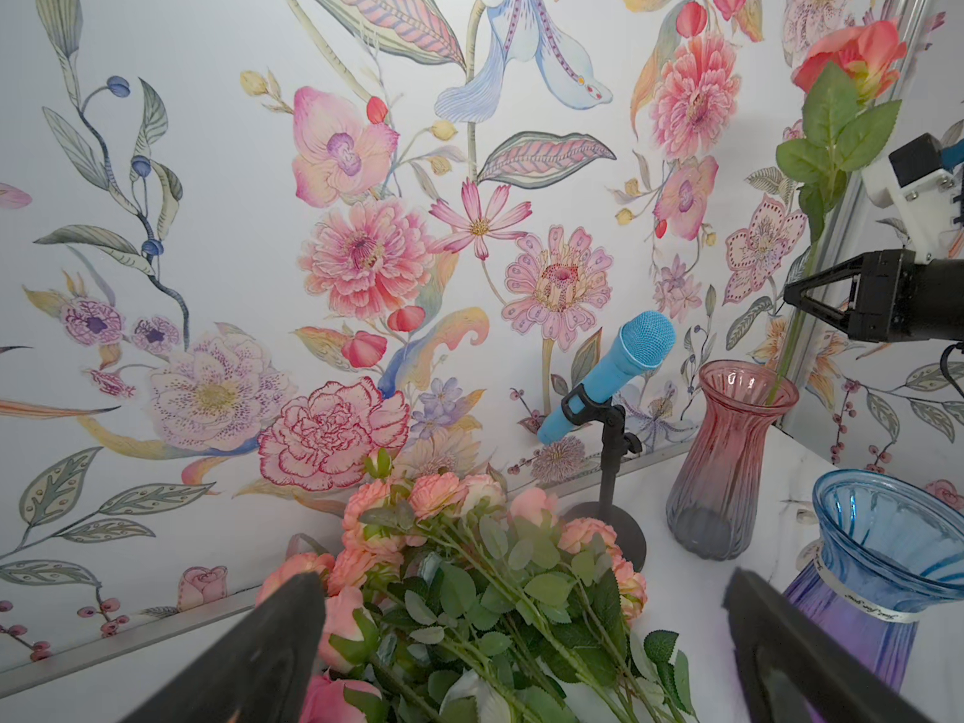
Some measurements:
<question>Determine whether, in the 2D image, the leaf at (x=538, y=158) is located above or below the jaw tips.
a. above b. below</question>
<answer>a.</answer>
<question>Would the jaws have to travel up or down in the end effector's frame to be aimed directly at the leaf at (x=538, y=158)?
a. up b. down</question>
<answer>a.</answer>
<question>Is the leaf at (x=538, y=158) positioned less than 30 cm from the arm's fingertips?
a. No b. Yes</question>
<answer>a.</answer>
